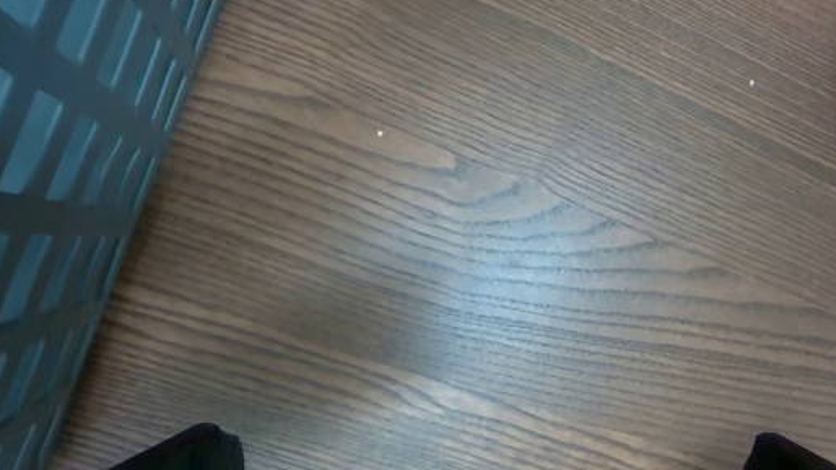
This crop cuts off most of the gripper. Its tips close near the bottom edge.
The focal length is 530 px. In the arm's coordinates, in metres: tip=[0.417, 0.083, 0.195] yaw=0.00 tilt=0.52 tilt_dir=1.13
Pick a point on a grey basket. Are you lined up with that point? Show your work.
Grey basket: pixel (87, 43)
Spot straight below the gripper: (399, 333)
Error right in the picture ≈ -0.092 m
Error up in the picture ≈ 0.093 m
Picture right, in the arm's axes = (cos(yaw), sin(yaw)) = (cos(0.00), sin(0.00)) = (1.000, 0.000)
Picture up, in the arm's axes = (-sin(yaw), cos(yaw)) = (0.000, 1.000)
Move = error right × picture right + error up × picture up = -0.092 × (1.000, 0.000) + 0.093 × (0.000, 1.000) = (-0.092, 0.093) m
New position = tip + move = (0.417, 0.083) + (-0.092, 0.093) = (0.325, 0.176) m
Length of the move = √((-0.092)² + 0.093²) = 0.131 m
Lined up (within 0.02 m)? 0.131 ≥ 0.02, so no
